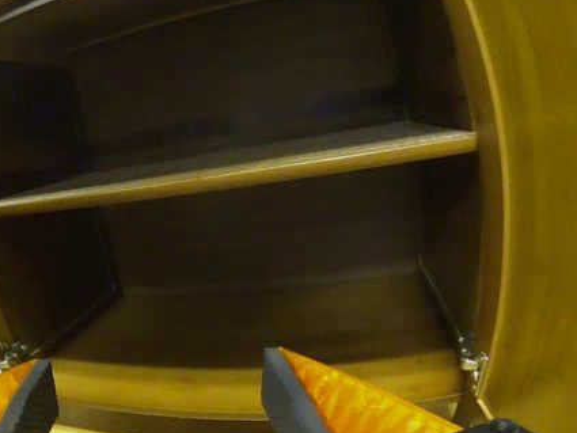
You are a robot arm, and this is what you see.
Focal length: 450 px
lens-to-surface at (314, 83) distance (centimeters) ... 62.2
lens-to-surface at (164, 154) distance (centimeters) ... 65.7
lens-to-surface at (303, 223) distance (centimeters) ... 72.4
